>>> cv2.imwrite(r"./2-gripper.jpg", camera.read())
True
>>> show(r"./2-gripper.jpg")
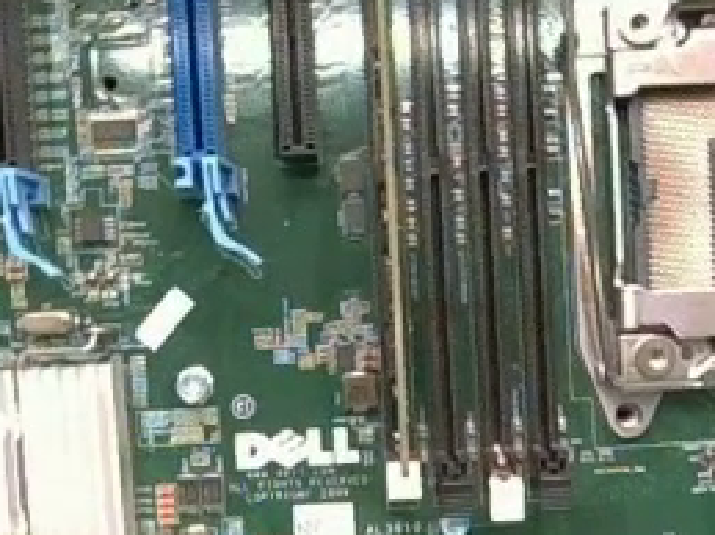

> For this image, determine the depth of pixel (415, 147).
About 23.6 centimetres.
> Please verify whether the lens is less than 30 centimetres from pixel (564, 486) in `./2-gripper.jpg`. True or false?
True.
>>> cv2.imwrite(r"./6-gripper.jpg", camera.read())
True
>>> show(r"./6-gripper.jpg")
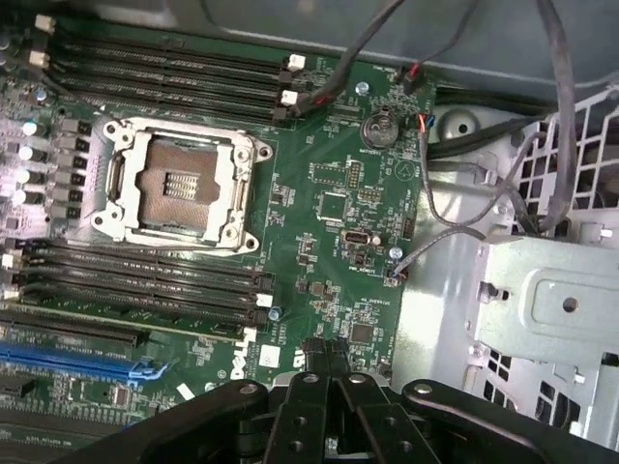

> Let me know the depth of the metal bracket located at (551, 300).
About 15.1 centimetres.
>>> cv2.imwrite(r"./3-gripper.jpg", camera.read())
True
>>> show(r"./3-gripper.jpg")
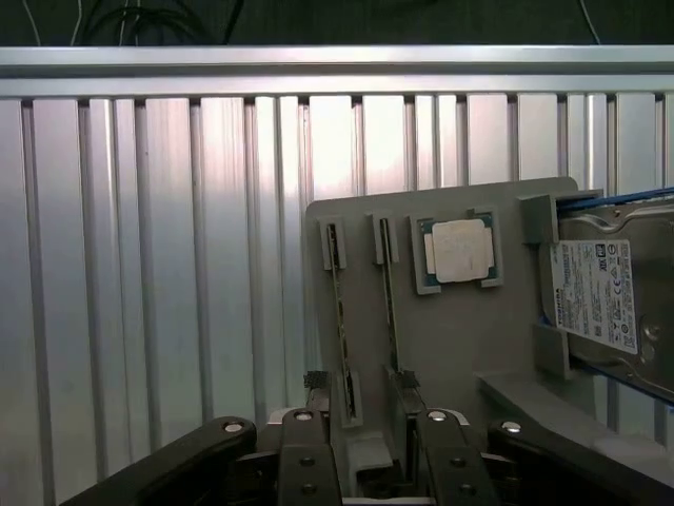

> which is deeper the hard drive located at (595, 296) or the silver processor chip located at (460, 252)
The silver processor chip.
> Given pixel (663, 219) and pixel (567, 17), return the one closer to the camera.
Pixel (663, 219).
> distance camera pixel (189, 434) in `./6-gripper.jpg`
About 8.3 centimetres.
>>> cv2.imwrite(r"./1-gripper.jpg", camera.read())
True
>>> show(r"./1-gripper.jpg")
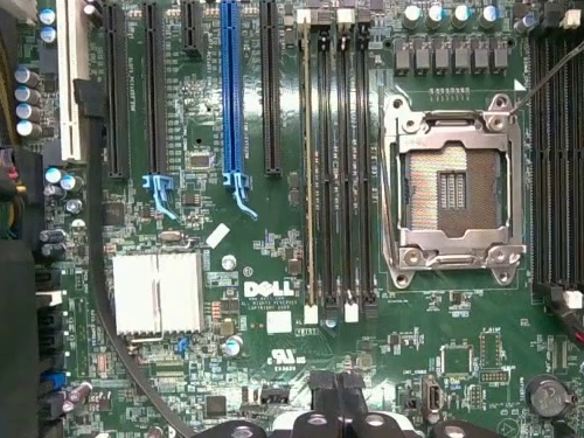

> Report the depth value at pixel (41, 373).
About 23.5 centimetres.
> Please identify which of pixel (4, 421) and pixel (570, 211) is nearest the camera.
Pixel (4, 421).
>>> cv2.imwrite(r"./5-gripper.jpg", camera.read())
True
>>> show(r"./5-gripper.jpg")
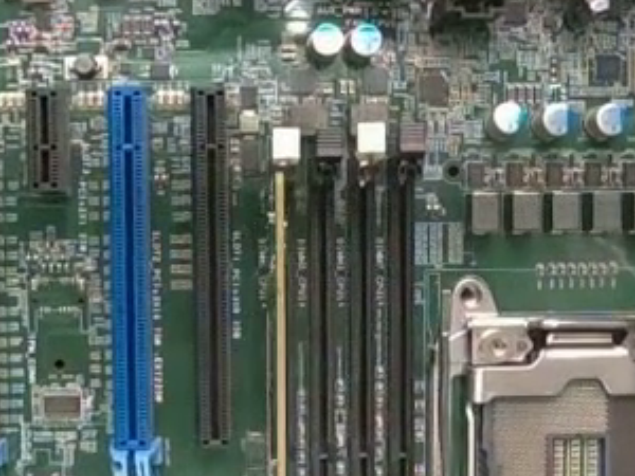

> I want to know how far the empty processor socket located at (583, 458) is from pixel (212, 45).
About 14.5 centimetres.
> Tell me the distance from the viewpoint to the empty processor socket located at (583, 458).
About 22.4 centimetres.
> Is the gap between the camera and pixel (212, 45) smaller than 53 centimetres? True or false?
True.
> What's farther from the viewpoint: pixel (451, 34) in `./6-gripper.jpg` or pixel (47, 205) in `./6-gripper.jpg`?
Pixel (47, 205) in `./6-gripper.jpg`.
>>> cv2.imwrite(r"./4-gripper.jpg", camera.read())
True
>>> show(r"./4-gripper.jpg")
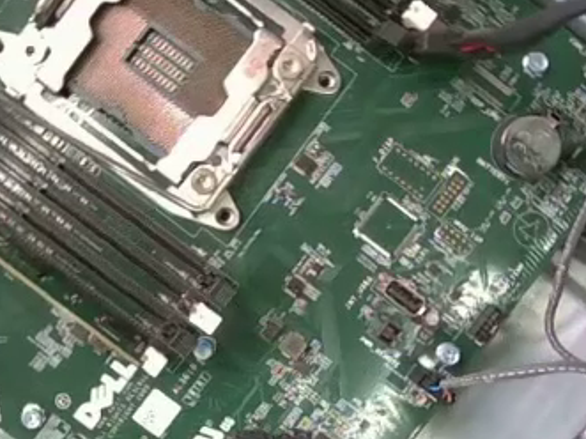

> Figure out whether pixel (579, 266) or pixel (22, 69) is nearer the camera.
Pixel (22, 69).
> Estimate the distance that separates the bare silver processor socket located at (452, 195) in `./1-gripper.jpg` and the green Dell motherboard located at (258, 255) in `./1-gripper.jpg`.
About 10.9 centimetres.
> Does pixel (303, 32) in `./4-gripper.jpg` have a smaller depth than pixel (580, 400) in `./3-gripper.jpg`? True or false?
True.
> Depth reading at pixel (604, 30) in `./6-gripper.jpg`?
About 16.7 centimetres.
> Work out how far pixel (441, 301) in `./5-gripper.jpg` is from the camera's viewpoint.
About 22.1 centimetres.
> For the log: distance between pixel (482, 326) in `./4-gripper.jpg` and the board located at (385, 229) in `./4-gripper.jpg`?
About 4.5 centimetres.
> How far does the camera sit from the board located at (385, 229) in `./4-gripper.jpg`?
About 23.6 centimetres.
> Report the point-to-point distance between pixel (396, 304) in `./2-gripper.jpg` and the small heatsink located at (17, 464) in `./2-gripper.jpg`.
About 8.6 centimetres.
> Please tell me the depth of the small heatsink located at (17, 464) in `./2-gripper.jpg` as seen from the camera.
About 22.5 centimetres.
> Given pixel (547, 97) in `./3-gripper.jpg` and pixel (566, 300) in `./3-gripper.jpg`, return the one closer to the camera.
Pixel (566, 300) in `./3-gripper.jpg`.
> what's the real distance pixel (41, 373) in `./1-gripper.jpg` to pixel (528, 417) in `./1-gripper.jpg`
About 26.1 centimetres.
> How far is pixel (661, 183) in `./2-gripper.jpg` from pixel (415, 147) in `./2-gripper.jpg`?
About 5.3 centimetres.
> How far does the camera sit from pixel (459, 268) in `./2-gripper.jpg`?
About 23.3 centimetres.
